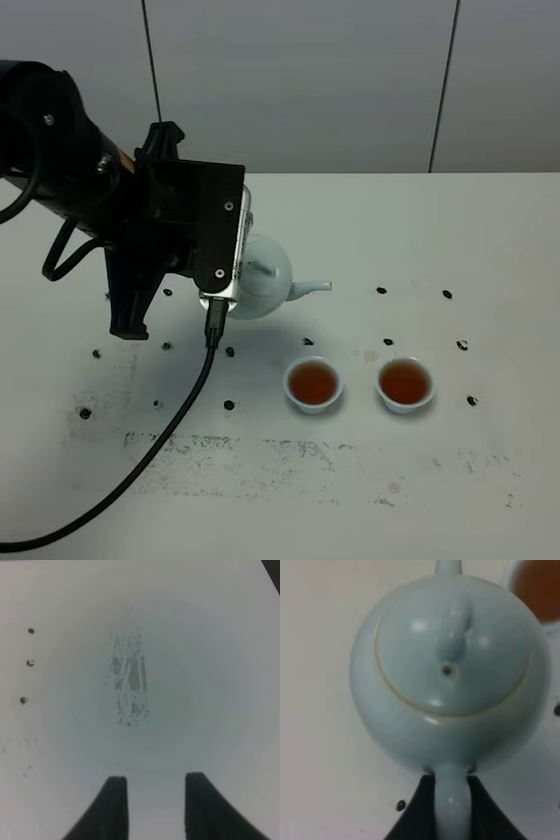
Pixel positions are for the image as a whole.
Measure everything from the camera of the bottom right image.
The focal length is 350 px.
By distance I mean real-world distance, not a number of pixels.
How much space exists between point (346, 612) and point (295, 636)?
0.065 meters

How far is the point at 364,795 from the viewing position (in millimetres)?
341

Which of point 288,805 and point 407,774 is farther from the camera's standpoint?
point 288,805

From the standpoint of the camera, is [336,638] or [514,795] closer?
[514,795]

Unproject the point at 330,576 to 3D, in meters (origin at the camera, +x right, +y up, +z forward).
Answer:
(-0.083, 0.115, 0.338)

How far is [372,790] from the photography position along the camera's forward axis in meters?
0.338

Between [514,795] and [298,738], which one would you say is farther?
[298,738]

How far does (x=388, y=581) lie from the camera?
312 mm

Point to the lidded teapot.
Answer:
[450,671]

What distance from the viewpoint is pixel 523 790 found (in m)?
0.278

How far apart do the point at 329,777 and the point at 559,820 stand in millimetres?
214

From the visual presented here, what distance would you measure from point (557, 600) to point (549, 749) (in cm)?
10.9

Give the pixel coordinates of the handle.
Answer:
(453, 801)

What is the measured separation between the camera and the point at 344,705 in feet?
1.130

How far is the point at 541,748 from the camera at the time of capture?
0.270 m

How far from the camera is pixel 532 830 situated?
0.908ft

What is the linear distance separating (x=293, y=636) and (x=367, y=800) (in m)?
0.177

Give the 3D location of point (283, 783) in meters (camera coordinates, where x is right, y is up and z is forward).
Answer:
(-0.142, -0.087, 0.382)

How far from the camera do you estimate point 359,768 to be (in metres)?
0.342
